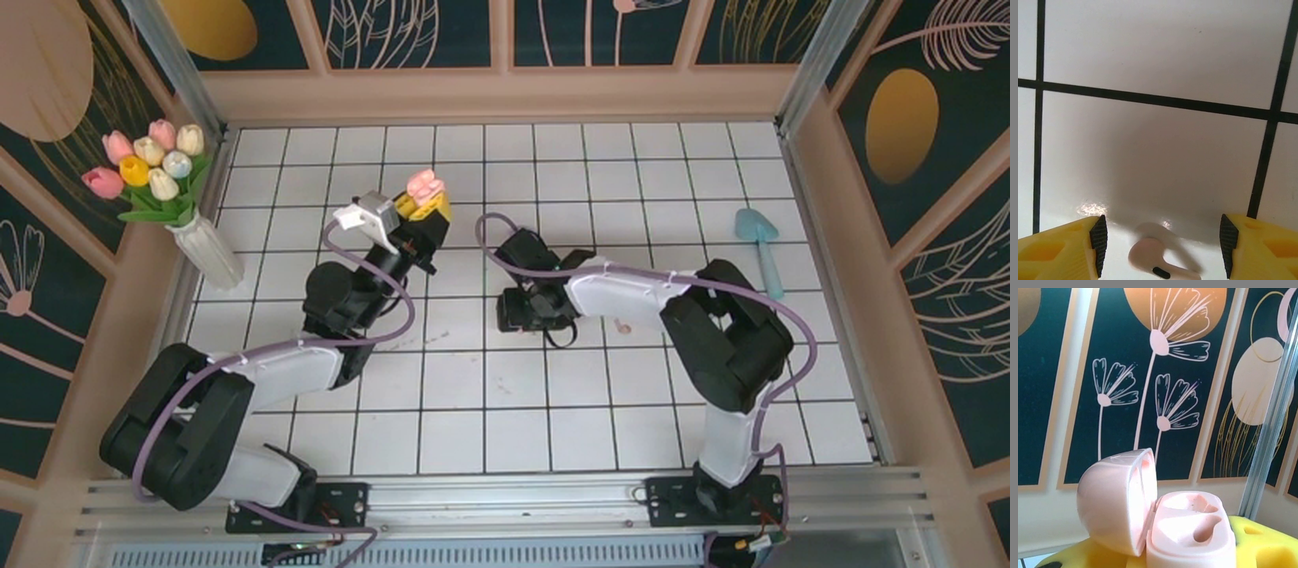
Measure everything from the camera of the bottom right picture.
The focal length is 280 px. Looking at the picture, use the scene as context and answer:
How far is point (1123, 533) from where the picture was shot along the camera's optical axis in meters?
0.068

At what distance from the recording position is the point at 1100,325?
49.5 cm

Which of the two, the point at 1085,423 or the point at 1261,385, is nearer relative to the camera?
the point at 1085,423

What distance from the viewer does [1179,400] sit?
63.3 centimetres

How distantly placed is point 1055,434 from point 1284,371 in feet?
2.152

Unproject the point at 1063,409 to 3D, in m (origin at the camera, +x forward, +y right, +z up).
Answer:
(0.499, -0.160, 0.032)

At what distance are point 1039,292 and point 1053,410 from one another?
182 mm

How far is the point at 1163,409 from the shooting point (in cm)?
61.5

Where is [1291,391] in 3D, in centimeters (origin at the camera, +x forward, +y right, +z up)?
(79.8, 39.9, 11.0)

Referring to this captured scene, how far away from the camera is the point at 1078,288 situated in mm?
463

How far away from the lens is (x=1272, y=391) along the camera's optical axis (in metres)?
0.817

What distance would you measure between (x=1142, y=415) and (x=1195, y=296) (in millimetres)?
273

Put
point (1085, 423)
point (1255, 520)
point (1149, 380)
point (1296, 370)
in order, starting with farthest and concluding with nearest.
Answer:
1. point (1255, 520)
2. point (1296, 370)
3. point (1149, 380)
4. point (1085, 423)

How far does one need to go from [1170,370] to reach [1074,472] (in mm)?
281

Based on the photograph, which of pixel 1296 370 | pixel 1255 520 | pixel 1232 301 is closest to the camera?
pixel 1232 301

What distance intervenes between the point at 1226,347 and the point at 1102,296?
1.054ft

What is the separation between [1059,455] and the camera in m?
0.516

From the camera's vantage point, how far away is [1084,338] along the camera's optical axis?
0.487m

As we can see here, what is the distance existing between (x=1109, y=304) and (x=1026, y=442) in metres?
0.272

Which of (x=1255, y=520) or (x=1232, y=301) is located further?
(x=1255, y=520)

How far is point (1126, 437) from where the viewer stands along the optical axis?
581 mm

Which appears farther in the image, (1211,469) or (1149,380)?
(1211,469)

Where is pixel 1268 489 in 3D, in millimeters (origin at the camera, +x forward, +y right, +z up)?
(835, 342, -191)
